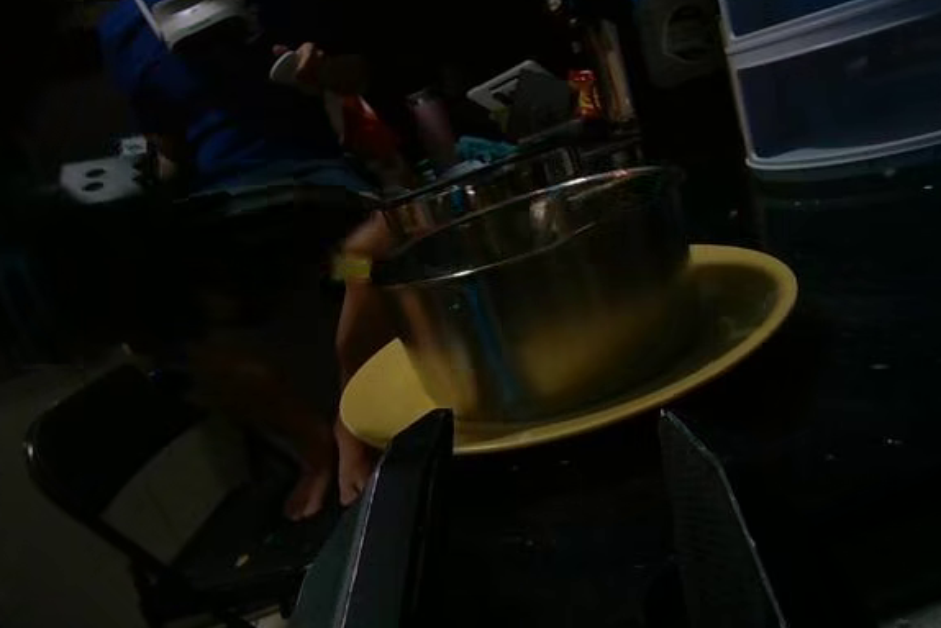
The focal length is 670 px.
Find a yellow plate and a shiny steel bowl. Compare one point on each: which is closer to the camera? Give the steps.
Yellow plate: pixel (750, 289), depth: about 28.0 cm
Shiny steel bowl: pixel (538, 305), depth: about 23.9 cm
Depths: 23.9 < 28.0
Closer to the camera: shiny steel bowl
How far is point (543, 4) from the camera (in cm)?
77.8
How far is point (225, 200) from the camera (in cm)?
24.1
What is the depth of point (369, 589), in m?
0.068
